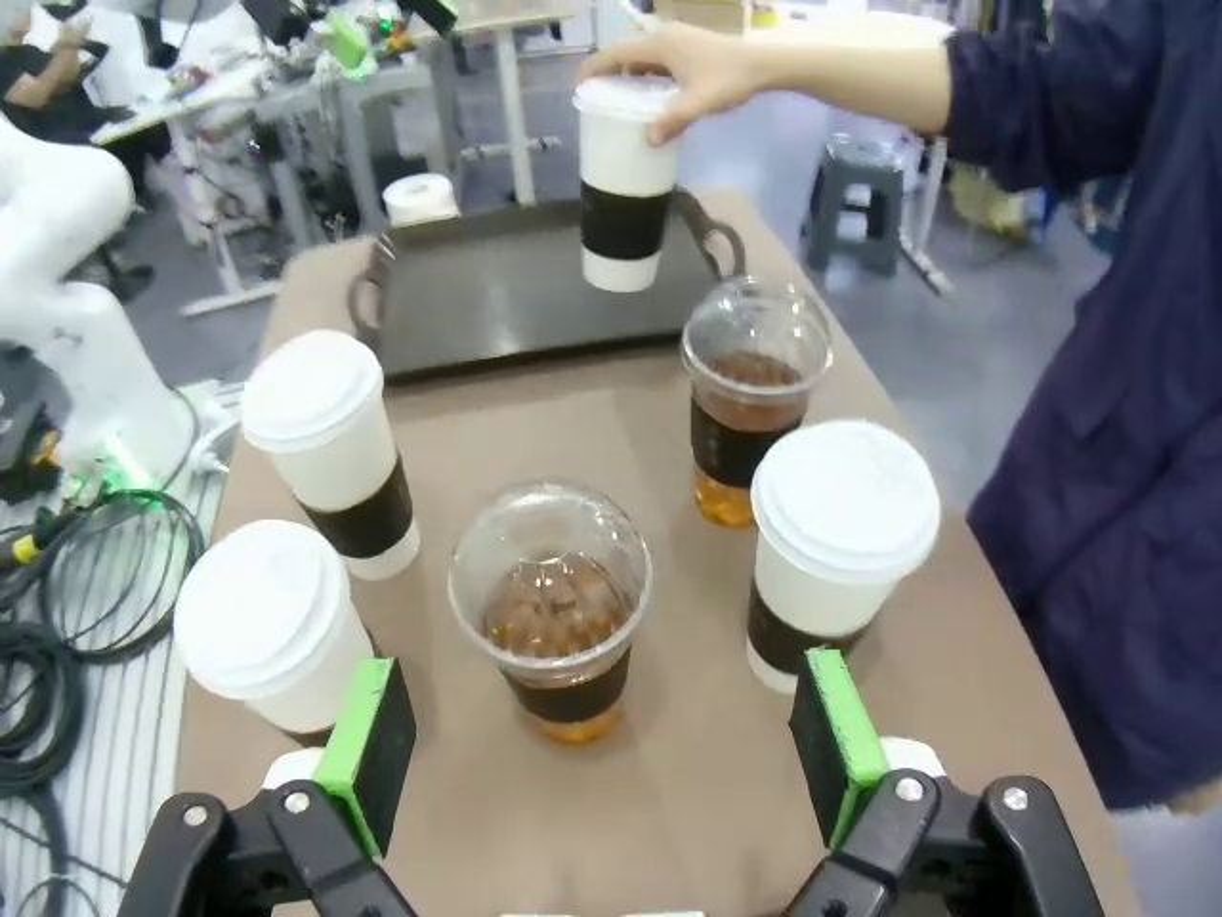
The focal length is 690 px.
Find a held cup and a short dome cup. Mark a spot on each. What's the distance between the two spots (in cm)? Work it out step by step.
Held cup: pixel (627, 182), depth ≈ 48.5 cm
Short dome cup: pixel (554, 608), depth ≈ 28.2 cm
Offset in the image plane ≈ 27.5 cm
Depth offset = 48.5 - 28.2 = 20.3 cm
Straight-line distance = √(offset in the image plane² + depth offset²) = √(27.5² + 20.3²) = 34.2 cm
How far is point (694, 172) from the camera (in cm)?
282.8
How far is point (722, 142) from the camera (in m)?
3.060
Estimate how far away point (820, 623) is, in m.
0.331
